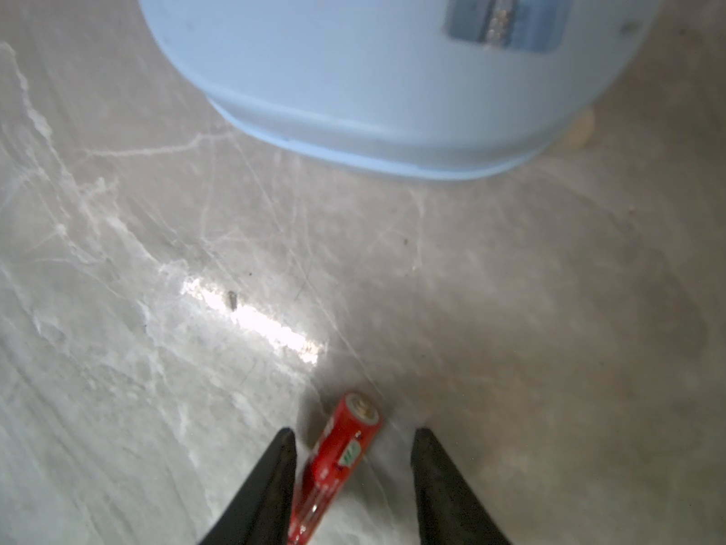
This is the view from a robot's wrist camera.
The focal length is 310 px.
With the light-blue alarm clock @ column 389, row 84 as zero, what's the depth of the tabletop @ column 106, row 283? Round it. Answer in a sentence.
Relative to the camera, the tabletop @ column 106, row 283 is deeper than the light-blue alarm clock @ column 389, row 84 by 5 centimetres.
how far apart the tabletop @ column 106, row 283 and the red battery @ column 342, row 467
Round it. Answer in a sentence.
In the real scene, the tabletop @ column 106, row 283 and the red battery @ column 342, row 467 are separated by 10 centimetres, point to point.
Depth of the red battery @ column 342, row 467 from the viewer? Round it. Answer in a sentence.
Seen from the camera, the red battery @ column 342, row 467 lies at a depth of 9 centimetres.
how far away is point column 645, row 124 from the camera in this shot
Round it. Answer in a sentence.
The z-distance from the camera to point column 645, row 124 is 8 centimetres.
Depth ordering question: point column 100, row 394 in front of point column 551, row 206 relative to the camera? True or false?
False
For this photo, is point column 655, row 483 or point column 66, row 425 closer to the camera? Answer in a sentence.
Of point column 66, row 425 and point column 655, row 483, the one nearer the lens is point column 655, row 483.
Straight-line distance, point column 655, row 483 to point column 66, row 425? Round it. Answer in a sentence.
The distance separating point column 655, row 483 and point column 66, row 425 is roughly 20 centimetres.
Give an estimate of the distance between the light-blue alarm clock @ column 389, row 84 and point column 551, row 206. Round it. Answer in a sentence.
The light-blue alarm clock @ column 389, row 84 and point column 551, row 206 are 6 centimetres apart.
